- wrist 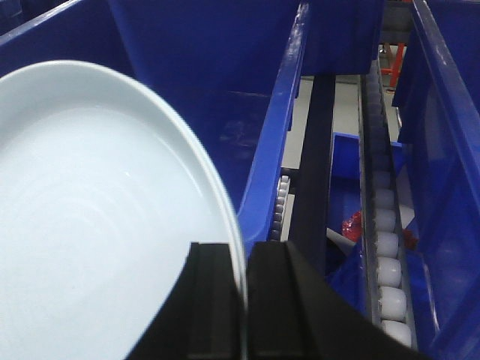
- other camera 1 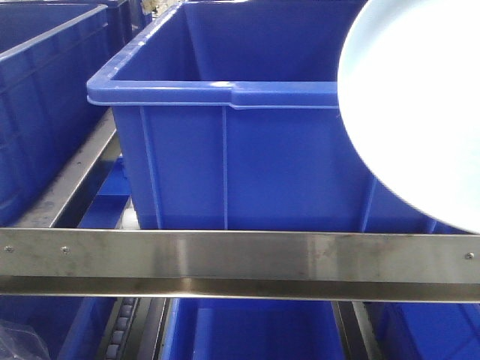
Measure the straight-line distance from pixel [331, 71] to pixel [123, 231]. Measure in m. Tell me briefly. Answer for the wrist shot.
About 0.578 m apart.
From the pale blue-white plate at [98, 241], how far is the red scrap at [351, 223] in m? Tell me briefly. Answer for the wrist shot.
I get 0.981 m.
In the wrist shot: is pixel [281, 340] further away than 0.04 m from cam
yes
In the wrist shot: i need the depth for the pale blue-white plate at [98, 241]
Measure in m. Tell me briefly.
0.157 m or so.
